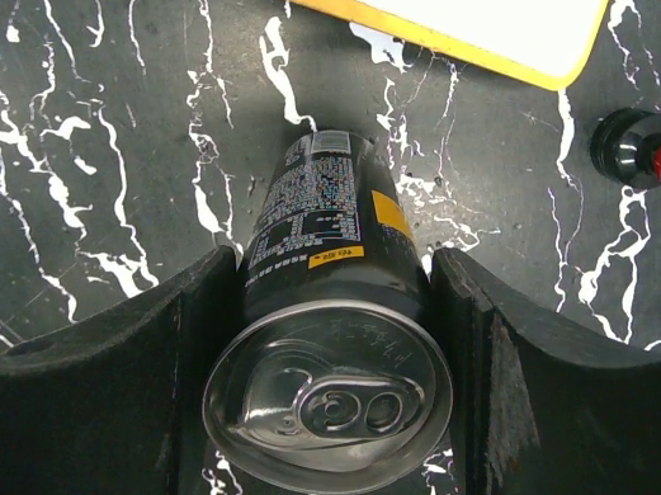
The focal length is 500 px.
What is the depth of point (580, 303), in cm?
30.1
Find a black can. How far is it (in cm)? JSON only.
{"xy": [329, 397], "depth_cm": 10.0}
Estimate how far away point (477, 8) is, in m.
0.17
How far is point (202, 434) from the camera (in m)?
0.11
